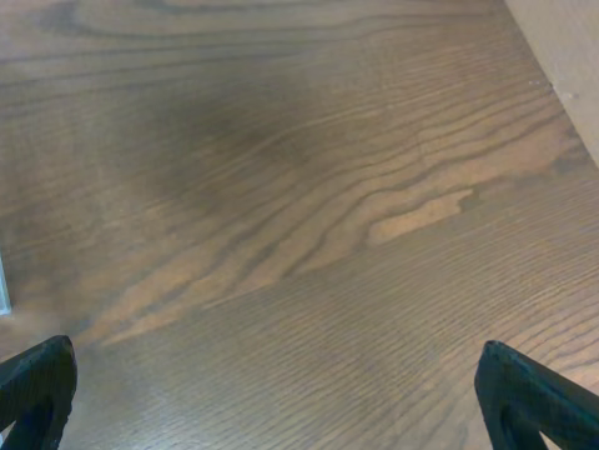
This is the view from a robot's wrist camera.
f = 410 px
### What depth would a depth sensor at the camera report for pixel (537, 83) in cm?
45.2 cm

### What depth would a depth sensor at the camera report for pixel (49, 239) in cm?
28.8 cm

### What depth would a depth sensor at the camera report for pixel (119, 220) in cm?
30.4 cm

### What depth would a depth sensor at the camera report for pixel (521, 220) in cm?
39.8 cm

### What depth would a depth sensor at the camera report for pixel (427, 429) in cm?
32.3 cm

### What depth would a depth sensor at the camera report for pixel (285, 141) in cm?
35.8 cm

